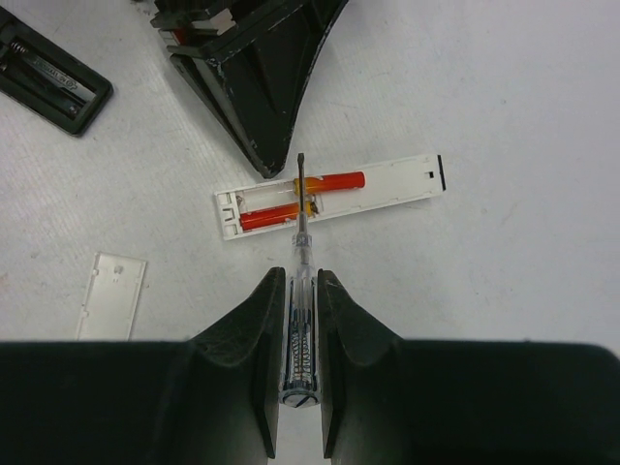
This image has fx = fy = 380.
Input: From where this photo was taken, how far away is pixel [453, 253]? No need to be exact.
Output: 28 centimeters
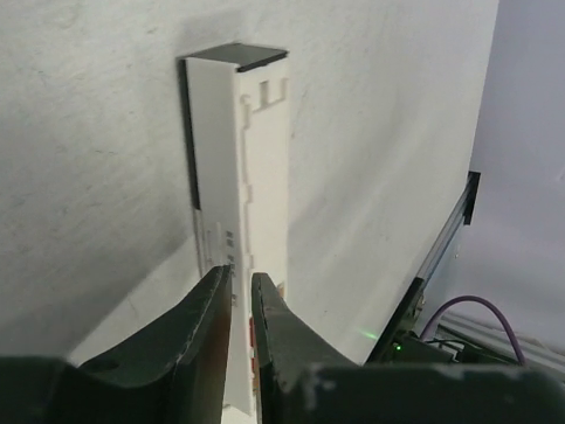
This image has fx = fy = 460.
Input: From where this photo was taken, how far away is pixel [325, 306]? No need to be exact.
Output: 30 centimeters
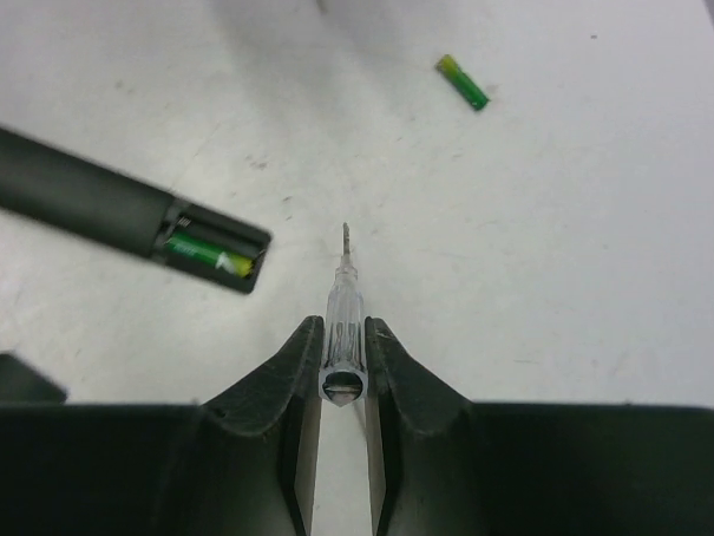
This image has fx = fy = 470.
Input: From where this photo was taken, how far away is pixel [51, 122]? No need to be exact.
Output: 23 centimeters
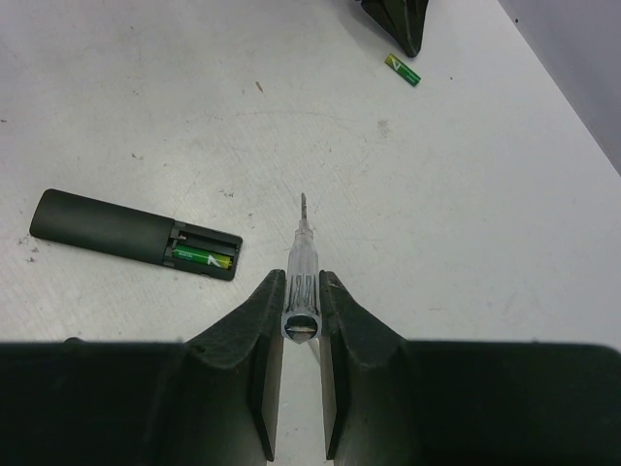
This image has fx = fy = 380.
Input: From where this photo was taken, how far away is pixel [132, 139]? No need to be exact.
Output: 32 centimeters
